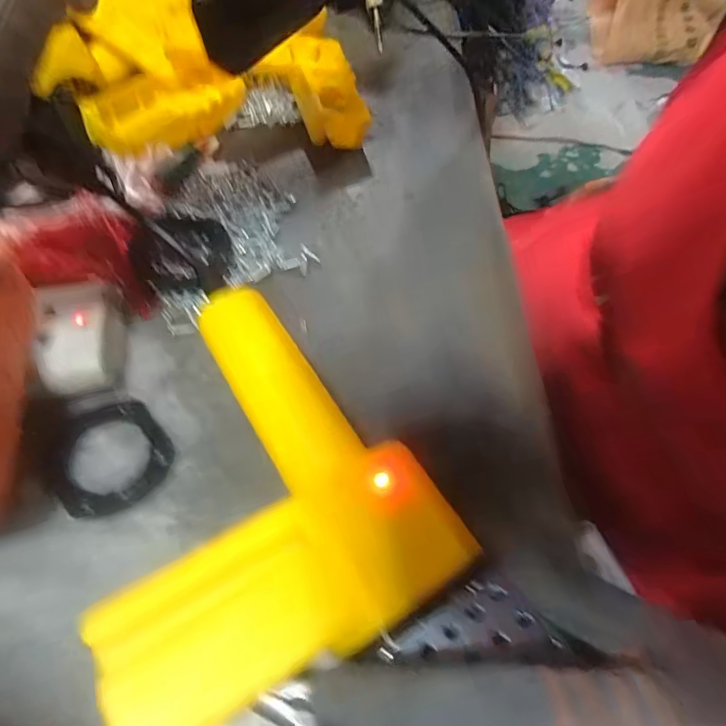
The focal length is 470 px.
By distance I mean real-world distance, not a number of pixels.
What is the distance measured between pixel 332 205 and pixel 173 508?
0.225 metres

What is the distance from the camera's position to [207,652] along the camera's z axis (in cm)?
12.9

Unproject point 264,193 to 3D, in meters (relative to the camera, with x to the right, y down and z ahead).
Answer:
(-0.069, -0.119, 0.327)

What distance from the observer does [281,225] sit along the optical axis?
0.317 meters

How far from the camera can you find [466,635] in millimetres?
151

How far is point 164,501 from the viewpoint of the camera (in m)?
0.210

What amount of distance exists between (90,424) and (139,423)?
0.079 feet

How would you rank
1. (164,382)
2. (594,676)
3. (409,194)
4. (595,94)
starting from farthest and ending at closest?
(595,94) > (409,194) > (164,382) > (594,676)

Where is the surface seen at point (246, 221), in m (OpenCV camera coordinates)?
(-0.076, -0.092, 0.304)

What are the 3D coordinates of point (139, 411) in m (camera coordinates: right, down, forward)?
(-0.112, 0.024, 0.234)

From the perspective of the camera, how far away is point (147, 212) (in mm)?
288

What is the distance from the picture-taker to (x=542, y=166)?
5.457 ft

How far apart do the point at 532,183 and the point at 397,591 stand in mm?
1682

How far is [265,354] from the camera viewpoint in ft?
0.649

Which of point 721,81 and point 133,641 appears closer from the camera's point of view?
point 133,641

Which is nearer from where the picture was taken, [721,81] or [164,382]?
[721,81]

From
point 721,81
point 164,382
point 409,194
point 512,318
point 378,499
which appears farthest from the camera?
point 409,194

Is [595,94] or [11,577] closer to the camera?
[11,577]

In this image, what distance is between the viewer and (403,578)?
0.464 feet

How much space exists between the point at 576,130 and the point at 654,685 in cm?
203.7

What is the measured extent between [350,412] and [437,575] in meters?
0.118

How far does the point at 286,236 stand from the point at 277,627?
9.46 inches

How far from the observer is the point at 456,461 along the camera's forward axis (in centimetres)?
23.1
